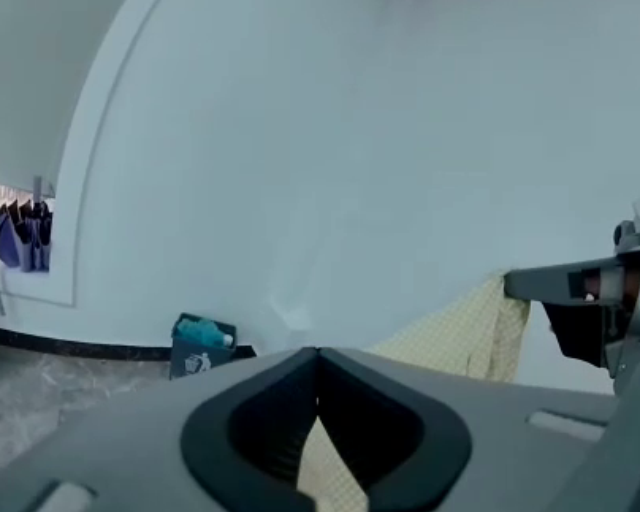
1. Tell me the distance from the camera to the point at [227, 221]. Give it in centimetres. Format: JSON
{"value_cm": 92.7}
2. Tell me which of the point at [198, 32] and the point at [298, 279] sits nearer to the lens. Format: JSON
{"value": "point at [198, 32]"}
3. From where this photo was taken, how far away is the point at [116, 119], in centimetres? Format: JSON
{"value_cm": 54.8}
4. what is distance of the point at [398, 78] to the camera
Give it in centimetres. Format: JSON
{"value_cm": 87.5}
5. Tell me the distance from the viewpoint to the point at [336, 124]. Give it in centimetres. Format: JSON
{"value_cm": 102.9}
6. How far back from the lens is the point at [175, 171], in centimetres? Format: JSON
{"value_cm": 73.3}
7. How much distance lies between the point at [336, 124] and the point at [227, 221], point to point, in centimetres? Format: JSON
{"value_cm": 67.4}
